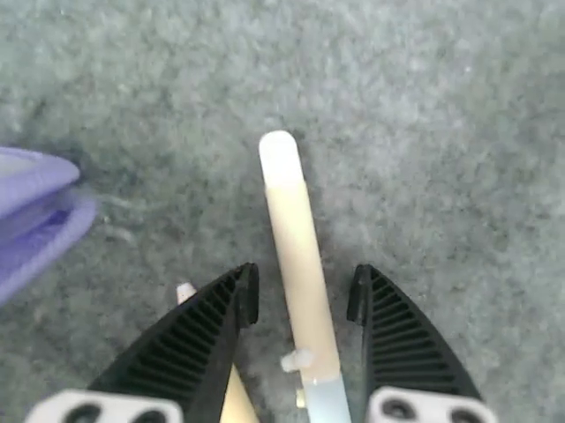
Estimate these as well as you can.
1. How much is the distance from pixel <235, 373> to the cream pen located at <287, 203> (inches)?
2.1 in
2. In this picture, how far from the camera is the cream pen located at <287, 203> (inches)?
4.6 in
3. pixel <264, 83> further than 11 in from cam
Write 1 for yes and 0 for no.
0
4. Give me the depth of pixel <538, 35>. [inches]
5.0 in
